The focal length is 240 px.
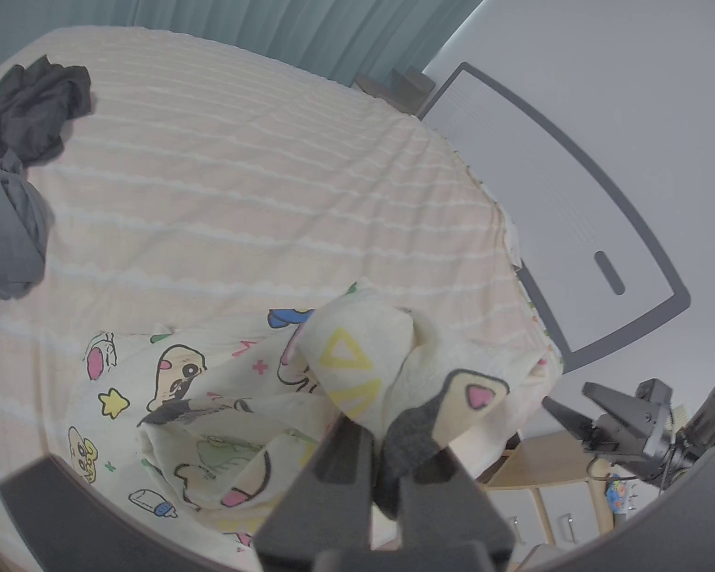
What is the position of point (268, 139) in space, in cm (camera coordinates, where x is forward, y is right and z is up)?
(43.6, -19.3, 29.8)

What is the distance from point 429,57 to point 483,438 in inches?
73.48

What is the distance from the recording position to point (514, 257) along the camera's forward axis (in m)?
0.65

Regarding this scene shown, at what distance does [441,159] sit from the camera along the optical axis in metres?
0.66

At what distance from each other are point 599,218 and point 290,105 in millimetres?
1011

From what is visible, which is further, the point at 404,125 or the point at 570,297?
the point at 404,125

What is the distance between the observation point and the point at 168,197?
27.1cm

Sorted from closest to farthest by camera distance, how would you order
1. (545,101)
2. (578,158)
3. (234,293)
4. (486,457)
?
(234,293) < (486,457) < (578,158) < (545,101)

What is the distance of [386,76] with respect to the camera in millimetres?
1236

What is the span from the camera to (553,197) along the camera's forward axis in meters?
0.65

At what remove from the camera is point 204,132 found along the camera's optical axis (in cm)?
36.0

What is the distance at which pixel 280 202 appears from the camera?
36.8 centimetres

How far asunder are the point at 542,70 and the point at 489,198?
0.73 meters

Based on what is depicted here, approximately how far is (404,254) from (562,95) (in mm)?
963

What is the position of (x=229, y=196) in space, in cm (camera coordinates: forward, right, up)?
(32.4, -19.3, 12.8)

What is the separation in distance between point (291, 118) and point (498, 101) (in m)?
0.93

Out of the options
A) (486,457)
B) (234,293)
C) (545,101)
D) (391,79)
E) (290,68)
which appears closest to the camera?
(234,293)

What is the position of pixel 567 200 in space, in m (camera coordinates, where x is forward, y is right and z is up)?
(0.604, 0.712, 0.282)

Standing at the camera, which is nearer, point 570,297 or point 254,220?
point 254,220

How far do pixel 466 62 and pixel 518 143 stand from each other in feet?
2.15

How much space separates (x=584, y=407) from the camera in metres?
0.55

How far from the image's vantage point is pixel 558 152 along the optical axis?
607mm

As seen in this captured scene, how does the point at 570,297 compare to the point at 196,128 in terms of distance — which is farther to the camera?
the point at 570,297
